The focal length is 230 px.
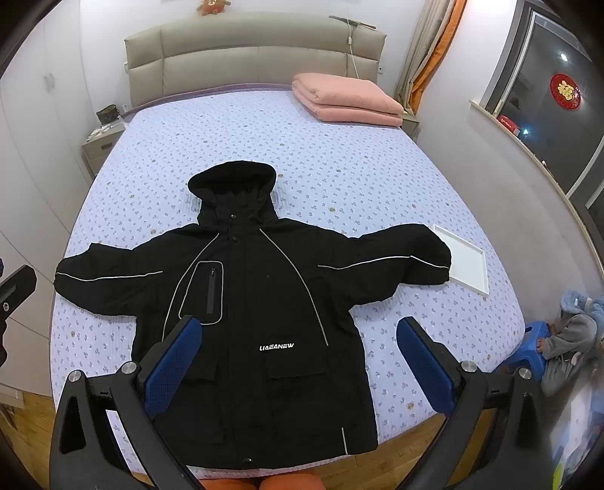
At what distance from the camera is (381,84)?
5.687ft

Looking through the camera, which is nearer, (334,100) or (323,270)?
(323,270)

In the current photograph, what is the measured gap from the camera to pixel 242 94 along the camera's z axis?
1.319 metres

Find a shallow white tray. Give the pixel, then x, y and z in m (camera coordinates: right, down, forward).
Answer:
[463,264], at (0.616, 0.044, 0.734)

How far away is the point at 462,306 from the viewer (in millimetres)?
636

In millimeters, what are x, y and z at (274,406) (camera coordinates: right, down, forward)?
(-55, 316, 402)

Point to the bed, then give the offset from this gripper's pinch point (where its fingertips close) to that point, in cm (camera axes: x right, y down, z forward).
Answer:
[340, 158], offset (17.2, -45.4, 83.9)

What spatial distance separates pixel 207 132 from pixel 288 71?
0.880 metres

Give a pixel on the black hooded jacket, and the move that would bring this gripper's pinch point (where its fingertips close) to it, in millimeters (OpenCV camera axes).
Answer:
(257, 302), offset (-108, 83, 423)

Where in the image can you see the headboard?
(257, 49)

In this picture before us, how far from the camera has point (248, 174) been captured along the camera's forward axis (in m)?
0.688

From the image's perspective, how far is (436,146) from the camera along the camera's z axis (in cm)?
170.9

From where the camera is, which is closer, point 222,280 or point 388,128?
point 222,280

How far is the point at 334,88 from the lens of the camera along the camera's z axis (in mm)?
1104

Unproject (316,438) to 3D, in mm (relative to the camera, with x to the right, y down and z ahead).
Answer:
(31, 390, 374)

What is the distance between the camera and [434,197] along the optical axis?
3.065 feet

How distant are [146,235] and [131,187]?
11.73 inches

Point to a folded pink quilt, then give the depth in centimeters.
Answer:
[347,100], 110.1 centimeters

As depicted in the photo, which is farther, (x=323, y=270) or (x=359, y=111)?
(x=359, y=111)

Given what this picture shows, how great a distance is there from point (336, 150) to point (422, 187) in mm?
443

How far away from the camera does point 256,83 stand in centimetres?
132.7

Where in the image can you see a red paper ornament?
(565, 91)

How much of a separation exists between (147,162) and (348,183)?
2.900 ft
